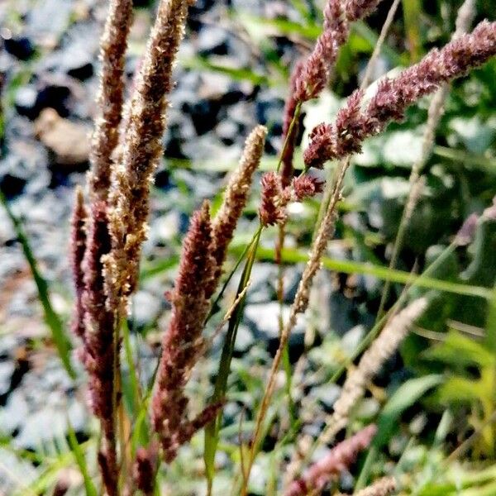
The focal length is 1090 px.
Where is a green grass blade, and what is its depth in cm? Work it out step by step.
Position in the image: (226, 364)
Edge pixels: (208, 485), (260, 227)
Size in pixels = √((260 − 208)² + (485 − 227)²) = 263 px
True size ≈ 7.4 cm
Distance = focal length × true size / size in pixels = 1090 × 7.4 / 263 = 30.7 cm
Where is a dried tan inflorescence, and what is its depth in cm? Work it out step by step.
Position in the image: (198, 302)
Edge pixels: (166, 458), (255, 128)
Size in pixels = √((255 − 166)² + (458 − 128)²) = 342 px
True size ≈ 8.8 cm
Distance = focal length × true size / size in pixels = 1090 × 8.8 / 342 = 28.0 cm
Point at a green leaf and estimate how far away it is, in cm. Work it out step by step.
Position in the image: (378, 273)
Edge pixels: (259, 250), (492, 294)
Size in pixels = √((492 − 259)² + (294 − 250)²) = 237 px
True size ≈ 8.6 cm
Distance = focal length × true size / size in pixels = 1090 × 8.6 / 237 = 39.6 cm
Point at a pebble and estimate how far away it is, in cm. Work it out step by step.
Position in the image: (64, 139)
Edge pixels: (40, 113), (85, 162)
Size in pixels = √((85 − 40)² + (162 − 113)²) = 67 px
True size ≈ 3.6 cm
Distance = focal length × true size / size in pixels = 1090 × 3.6 / 67 = 58.6 cm
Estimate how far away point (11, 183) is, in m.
0.573
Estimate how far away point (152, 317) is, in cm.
51.2
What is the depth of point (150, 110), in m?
0.252
